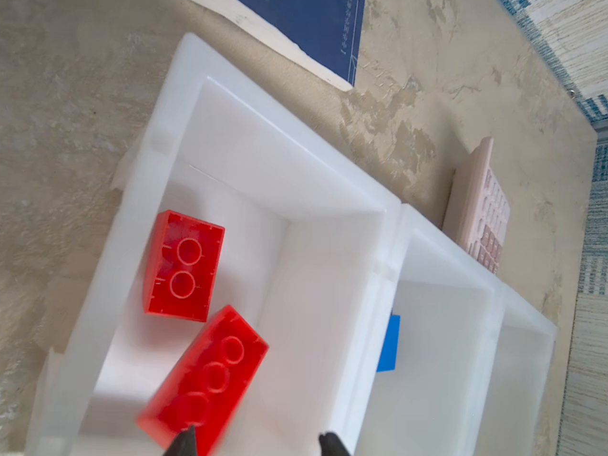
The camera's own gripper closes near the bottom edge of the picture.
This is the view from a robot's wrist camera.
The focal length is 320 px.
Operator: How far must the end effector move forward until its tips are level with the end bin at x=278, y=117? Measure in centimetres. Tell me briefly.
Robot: 7.1 cm forward.
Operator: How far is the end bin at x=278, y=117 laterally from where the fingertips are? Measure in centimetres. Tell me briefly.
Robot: 1.0 cm to the right.
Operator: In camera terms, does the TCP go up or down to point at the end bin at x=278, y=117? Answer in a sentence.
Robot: Shift up.
